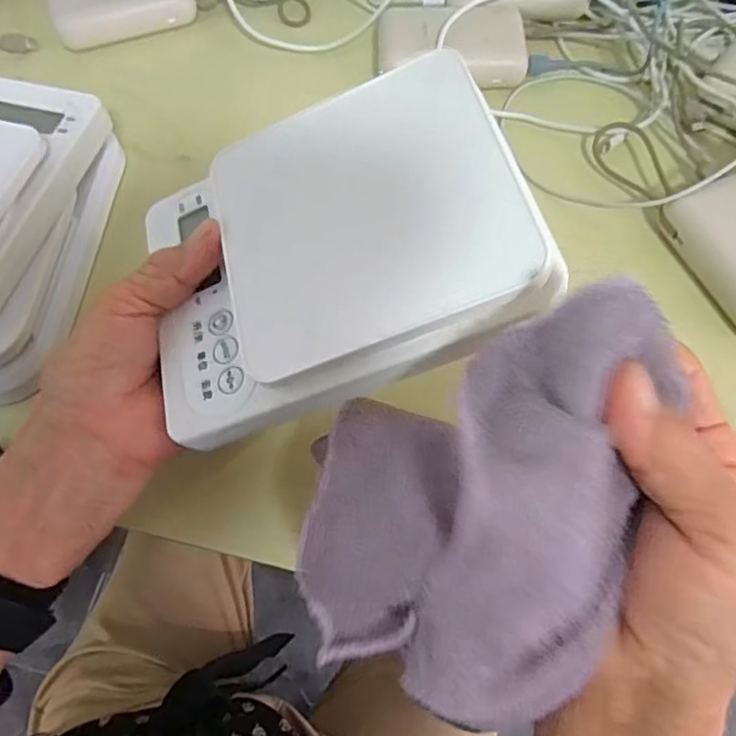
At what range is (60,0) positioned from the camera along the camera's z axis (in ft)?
1.399

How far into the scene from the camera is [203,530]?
0.970 ft

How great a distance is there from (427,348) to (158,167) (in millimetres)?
284

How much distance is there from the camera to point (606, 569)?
184 millimetres

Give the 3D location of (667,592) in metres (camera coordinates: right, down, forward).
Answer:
(0.090, 0.067, 0.174)

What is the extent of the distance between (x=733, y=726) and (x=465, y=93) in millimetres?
1047

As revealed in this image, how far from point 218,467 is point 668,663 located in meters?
0.213

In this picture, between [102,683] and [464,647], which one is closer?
[464,647]

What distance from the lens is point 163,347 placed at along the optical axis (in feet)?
0.868

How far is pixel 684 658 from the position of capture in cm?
17.5

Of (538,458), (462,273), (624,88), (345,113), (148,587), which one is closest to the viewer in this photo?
(538,458)

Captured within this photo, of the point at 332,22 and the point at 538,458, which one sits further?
the point at 332,22

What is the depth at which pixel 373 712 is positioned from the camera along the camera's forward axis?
1.531ft

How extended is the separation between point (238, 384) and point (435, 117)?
0.138 metres

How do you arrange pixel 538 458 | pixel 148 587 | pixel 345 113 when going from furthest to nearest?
1. pixel 148 587
2. pixel 345 113
3. pixel 538 458

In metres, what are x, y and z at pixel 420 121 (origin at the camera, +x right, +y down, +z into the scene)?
(0.022, -0.103, 0.242)

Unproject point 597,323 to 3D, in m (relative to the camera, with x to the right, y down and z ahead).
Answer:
(0.068, -0.013, 0.172)

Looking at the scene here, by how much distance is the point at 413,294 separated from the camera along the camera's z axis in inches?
8.64

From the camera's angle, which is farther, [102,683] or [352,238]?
[102,683]

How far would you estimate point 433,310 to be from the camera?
21.3 centimetres

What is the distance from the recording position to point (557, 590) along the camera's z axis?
17.6cm

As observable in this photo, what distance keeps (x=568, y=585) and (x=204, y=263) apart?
19.3cm

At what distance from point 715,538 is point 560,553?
4.4 cm
